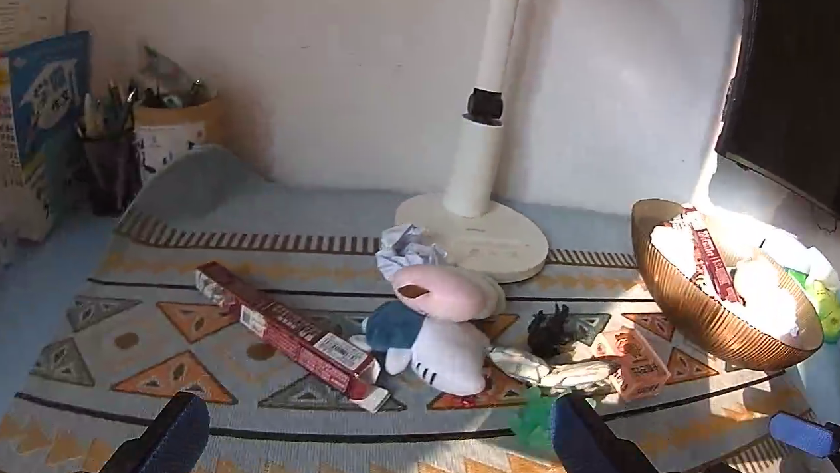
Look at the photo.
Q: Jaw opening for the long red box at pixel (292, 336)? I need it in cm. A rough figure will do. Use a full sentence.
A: To grasp the long red box at pixel (292, 336), the gripper must open about 3 centimetres.
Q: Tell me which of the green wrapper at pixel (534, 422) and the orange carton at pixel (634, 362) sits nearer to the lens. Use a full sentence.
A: Between the green wrapper at pixel (534, 422) and the orange carton at pixel (634, 362), the one that comes first in depth is the green wrapper.
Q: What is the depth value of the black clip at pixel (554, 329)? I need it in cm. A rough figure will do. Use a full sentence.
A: The z-distance from the camera to the black clip at pixel (554, 329) is 28 centimetres.
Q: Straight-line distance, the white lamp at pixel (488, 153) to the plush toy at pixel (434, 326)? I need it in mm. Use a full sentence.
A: distance from the white lamp at pixel (488, 153) to the plush toy at pixel (434, 326) is roughly 215 millimetres
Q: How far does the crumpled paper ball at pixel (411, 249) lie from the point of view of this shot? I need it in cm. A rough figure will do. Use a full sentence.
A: From the viewpoint of this photo, the crumpled paper ball at pixel (411, 249) is 31 centimetres away.
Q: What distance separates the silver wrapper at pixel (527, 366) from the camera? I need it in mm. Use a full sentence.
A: The silver wrapper at pixel (527, 366) lies at roughly 226 millimetres from the camera.
